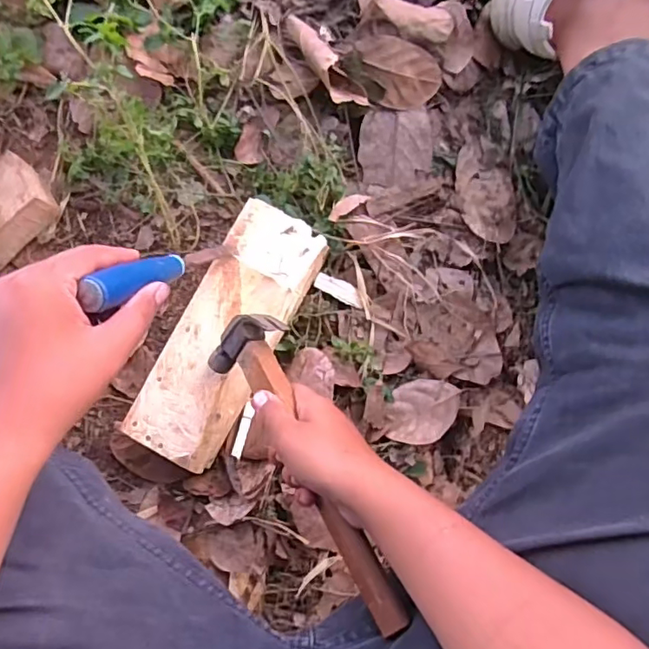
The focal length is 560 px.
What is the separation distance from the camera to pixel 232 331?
1.628 feet

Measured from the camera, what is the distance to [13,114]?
622mm

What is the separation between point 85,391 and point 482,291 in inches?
16.67

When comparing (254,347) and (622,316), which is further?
(254,347)

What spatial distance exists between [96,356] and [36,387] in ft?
0.12

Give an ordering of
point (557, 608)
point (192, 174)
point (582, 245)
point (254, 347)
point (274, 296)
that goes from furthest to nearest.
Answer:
point (192, 174)
point (274, 296)
point (254, 347)
point (582, 245)
point (557, 608)

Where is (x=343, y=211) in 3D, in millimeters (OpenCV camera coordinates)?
(19, -118, 579)

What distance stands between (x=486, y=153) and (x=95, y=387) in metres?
0.46

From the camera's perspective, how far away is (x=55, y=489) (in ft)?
1.44

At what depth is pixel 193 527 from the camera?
23.41 inches

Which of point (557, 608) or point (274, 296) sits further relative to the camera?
point (274, 296)

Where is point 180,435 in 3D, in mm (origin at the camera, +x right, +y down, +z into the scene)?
(-141, 110, 547)

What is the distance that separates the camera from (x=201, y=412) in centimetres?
54.7

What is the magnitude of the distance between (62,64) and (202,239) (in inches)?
9.75

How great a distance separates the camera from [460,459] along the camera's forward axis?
1.946 ft

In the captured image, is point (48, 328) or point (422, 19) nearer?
point (48, 328)

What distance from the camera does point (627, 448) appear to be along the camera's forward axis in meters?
0.35

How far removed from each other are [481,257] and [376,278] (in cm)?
11.4

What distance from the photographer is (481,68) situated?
59.2cm

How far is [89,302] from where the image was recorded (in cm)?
33.4

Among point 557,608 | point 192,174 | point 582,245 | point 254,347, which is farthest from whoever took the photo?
point 192,174

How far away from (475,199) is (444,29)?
0.581 feet

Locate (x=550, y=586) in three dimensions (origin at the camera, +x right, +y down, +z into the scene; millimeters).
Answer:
(128, 149, 317)
